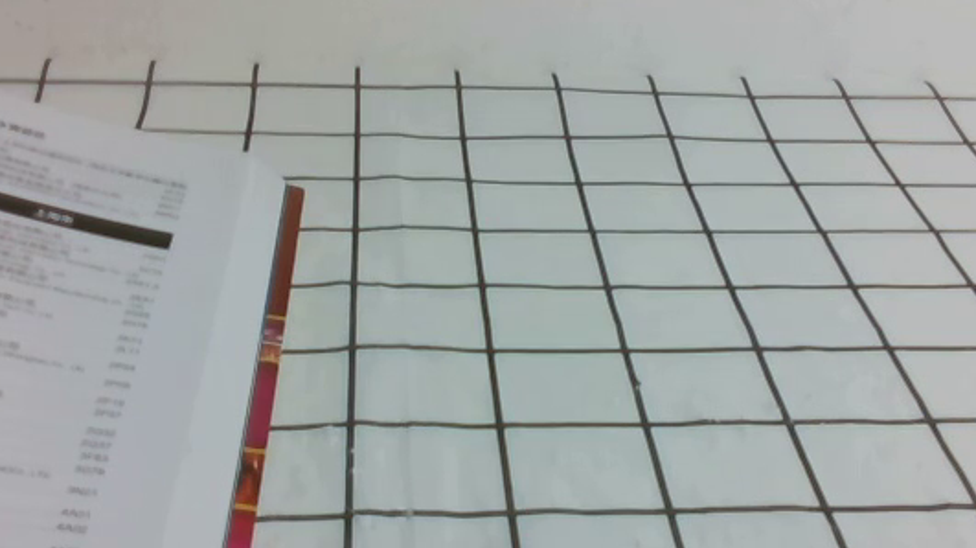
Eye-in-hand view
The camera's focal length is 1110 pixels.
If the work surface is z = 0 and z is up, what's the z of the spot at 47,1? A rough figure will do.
Roughly 23 mm
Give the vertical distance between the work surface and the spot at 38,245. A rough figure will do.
Roughly 17 mm
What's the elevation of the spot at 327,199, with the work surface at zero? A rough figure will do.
Roughly 0 mm
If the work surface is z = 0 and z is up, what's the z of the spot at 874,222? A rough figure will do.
Roughly 0 mm
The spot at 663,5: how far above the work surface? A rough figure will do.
Roughly 37 mm
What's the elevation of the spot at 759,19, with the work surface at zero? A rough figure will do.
Roughly 32 mm
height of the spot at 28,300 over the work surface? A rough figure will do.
Roughly 16 mm
